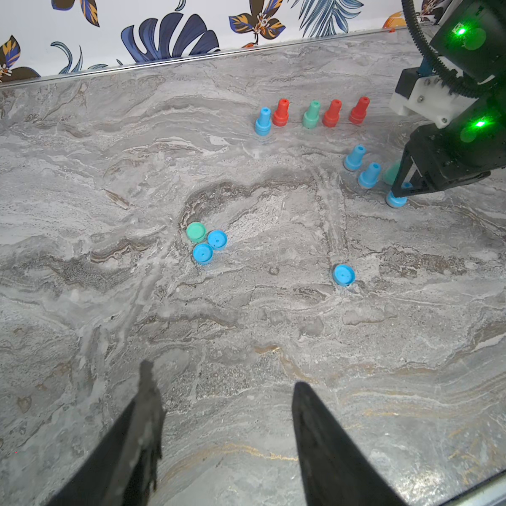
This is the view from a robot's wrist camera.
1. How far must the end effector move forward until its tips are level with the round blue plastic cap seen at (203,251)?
26.0 centimeters
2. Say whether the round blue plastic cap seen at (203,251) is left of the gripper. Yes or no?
yes
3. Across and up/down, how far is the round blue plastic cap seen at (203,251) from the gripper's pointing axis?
left by 3.0 centimeters and down by 9.4 centimeters
